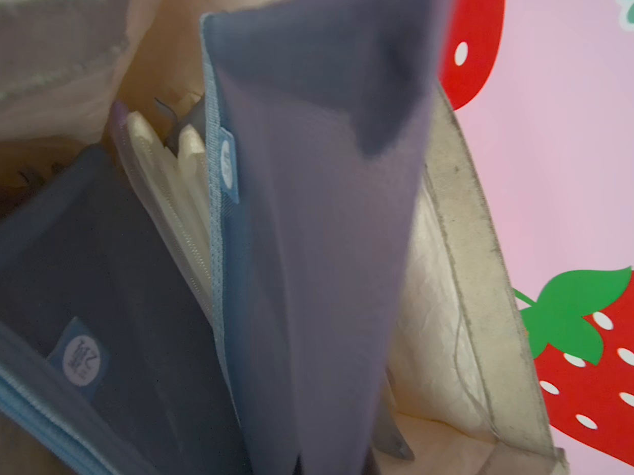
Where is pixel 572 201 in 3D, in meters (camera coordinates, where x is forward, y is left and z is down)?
(0.243, -0.190, -0.025)

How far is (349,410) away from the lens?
8.8 cm

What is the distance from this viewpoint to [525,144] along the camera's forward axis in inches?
9.90

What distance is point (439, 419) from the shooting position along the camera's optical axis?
226 millimetres

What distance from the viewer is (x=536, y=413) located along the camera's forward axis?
0.18 m

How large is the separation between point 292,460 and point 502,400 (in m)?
0.13

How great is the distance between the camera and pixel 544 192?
0.25 meters

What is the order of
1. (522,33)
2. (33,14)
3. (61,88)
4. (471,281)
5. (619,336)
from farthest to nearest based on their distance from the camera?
(619,336)
(522,33)
(471,281)
(61,88)
(33,14)

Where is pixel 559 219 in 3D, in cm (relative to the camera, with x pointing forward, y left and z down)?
(25.3, -18.6, -1.3)

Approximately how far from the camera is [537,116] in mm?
240

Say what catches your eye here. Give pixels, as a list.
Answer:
- pencil pouch (316, 166)

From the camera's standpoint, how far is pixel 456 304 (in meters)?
0.20

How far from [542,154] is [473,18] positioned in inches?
4.26

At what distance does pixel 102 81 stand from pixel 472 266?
194 mm

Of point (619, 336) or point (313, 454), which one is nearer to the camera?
point (313, 454)

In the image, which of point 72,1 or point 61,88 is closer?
point 72,1

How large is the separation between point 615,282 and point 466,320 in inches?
5.38

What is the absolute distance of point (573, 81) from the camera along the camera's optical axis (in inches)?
8.66
